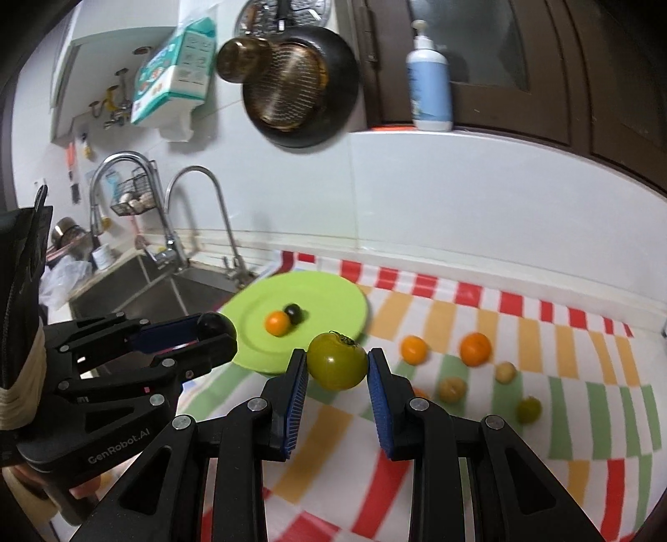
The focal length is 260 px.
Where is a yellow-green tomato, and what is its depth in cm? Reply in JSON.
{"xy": [337, 362], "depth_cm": 10.9}
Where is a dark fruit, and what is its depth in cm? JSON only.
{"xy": [292, 311], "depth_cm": 35.0}
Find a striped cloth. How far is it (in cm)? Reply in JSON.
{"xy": [348, 467], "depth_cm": 18.9}
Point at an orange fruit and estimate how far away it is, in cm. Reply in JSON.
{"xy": [475, 345], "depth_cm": 25.5}
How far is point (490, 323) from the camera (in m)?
0.320
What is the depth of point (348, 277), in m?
0.456
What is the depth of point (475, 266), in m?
0.369
